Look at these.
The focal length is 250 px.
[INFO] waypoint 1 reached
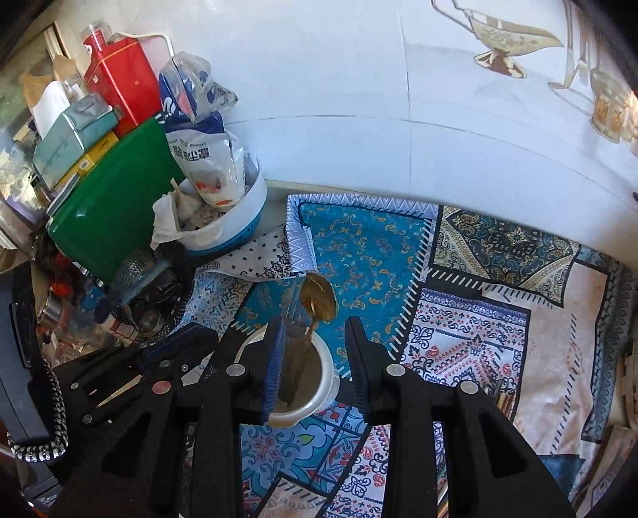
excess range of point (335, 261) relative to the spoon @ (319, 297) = 179 millimetres
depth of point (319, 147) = 322 millimetres
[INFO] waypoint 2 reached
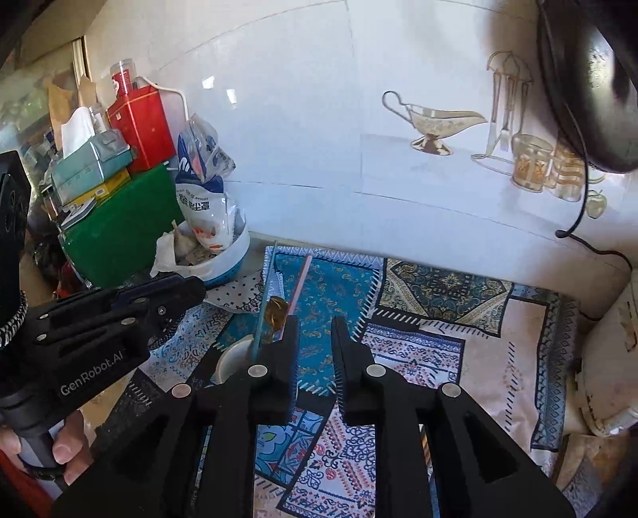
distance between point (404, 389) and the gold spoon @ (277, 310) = 210 millimetres
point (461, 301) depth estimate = 376 millimetres
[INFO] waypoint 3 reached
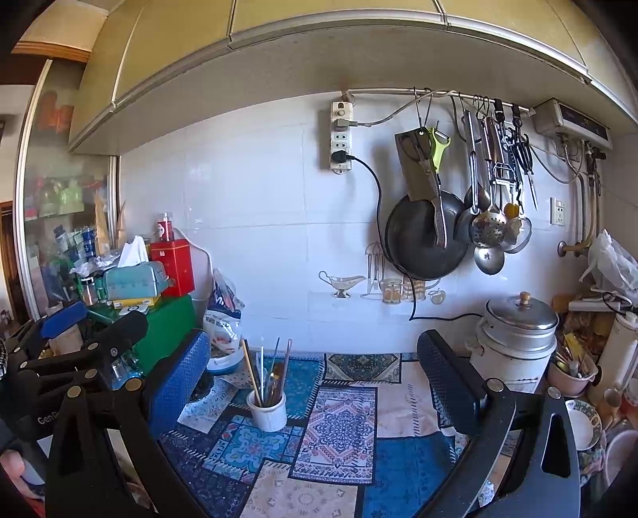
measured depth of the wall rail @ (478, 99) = 425 millimetres
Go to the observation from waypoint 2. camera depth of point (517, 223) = 259 millimetres
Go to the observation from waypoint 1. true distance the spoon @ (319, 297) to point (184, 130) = 273 millimetres
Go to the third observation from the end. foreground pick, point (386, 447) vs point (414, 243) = point (386, 447)
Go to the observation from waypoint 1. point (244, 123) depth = 334 millimetres
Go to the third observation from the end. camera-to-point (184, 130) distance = 254 millimetres
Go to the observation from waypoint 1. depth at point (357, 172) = 333 millimetres
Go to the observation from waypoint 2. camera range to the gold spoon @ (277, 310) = 261 millimetres
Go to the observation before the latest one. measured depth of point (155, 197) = 437 millimetres
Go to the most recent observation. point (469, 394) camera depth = 63 millimetres
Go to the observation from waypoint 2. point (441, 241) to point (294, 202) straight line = 259 millimetres
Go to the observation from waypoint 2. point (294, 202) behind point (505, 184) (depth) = 193 millimetres
